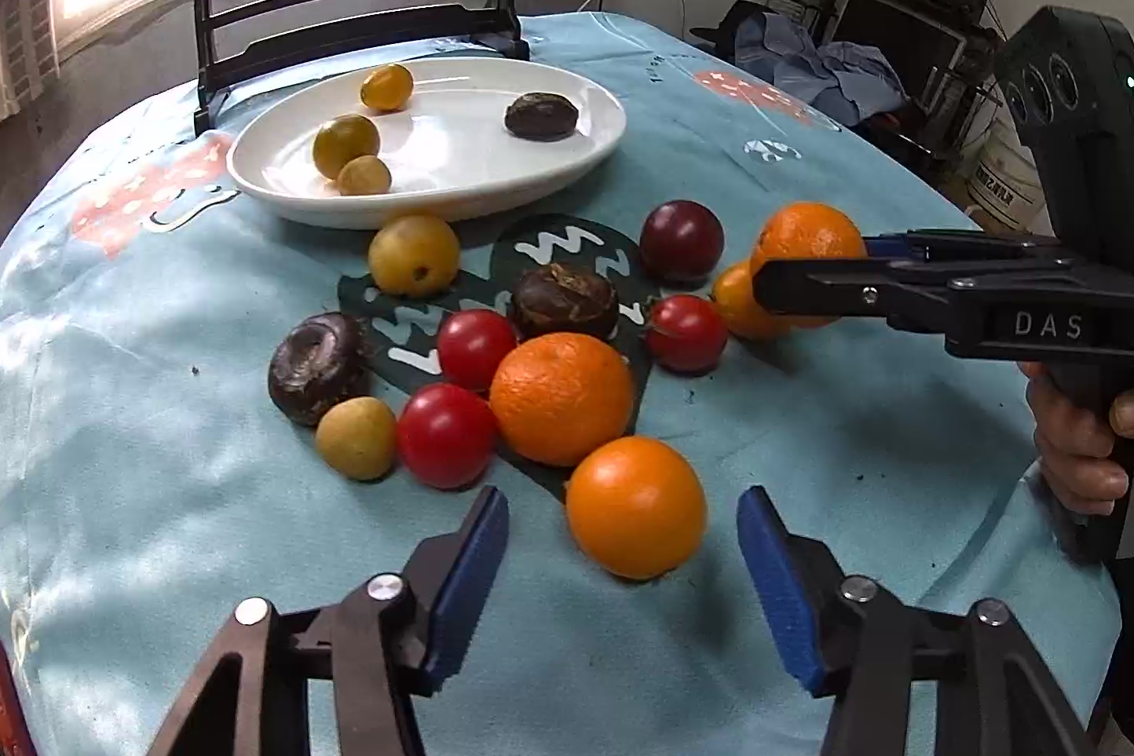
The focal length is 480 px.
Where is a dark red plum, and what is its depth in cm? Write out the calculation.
Pixel: (681, 240)
Edges: (641, 231), (720, 257)
Size in the image = √((720 − 641)² + (257 − 231)²) = 83 px
Actual size ≈ 3.8 cm
Depth = focal length × actual size ÷ size in the image = 480 × 3.8 ÷ 83 = 22.0 cm
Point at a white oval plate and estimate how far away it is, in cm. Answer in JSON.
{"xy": [496, 185], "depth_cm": 18.9}
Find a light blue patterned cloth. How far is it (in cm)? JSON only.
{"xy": [819, 421], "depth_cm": 18.6}
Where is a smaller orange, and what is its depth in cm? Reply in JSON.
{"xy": [636, 506], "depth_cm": 11.6}
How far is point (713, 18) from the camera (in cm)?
118.0
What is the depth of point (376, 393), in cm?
15.9
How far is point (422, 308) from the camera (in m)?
0.181
